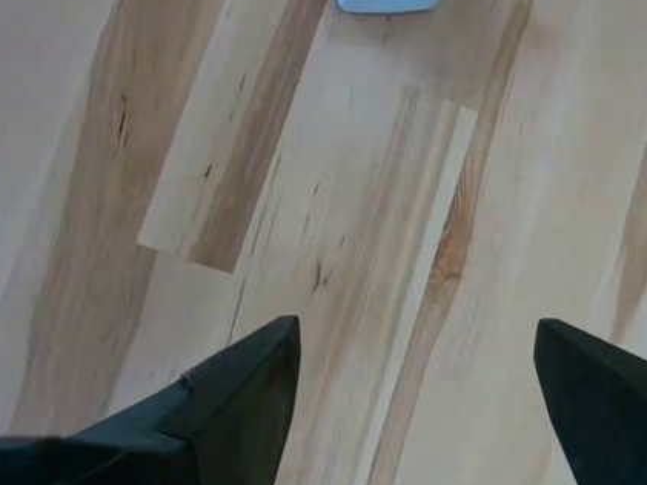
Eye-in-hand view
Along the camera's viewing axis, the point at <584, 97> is 0.245 m out.
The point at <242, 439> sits 0.072 m from the camera.
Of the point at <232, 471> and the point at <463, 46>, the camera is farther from the point at <463, 46>.
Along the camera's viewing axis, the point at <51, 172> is 0.227 m out.
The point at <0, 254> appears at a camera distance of 0.224 m.
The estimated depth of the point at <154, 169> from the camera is 0.230 m.
